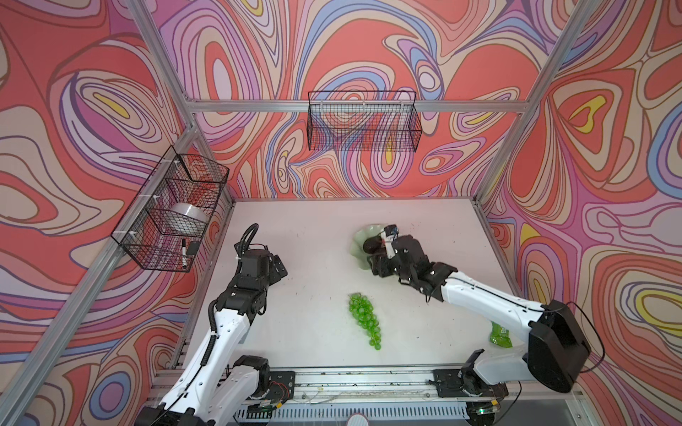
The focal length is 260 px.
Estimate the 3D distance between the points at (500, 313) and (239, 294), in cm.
51.9
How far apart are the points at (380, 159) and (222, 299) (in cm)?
83.8
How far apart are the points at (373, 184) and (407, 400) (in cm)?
84.6
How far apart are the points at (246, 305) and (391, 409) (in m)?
0.512
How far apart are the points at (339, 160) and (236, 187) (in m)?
0.505
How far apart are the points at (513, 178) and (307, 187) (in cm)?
87.7
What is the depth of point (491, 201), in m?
1.193
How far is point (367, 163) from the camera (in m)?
1.139
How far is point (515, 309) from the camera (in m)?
0.476
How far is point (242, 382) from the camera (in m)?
0.582
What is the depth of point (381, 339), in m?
0.826
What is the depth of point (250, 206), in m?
1.251
